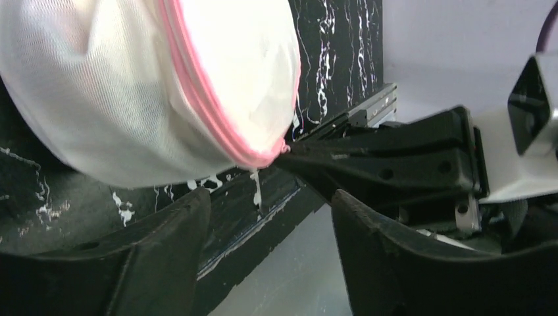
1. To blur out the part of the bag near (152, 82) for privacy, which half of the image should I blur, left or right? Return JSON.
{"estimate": "left"}
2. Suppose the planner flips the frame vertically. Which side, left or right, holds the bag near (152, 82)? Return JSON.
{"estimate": "left"}
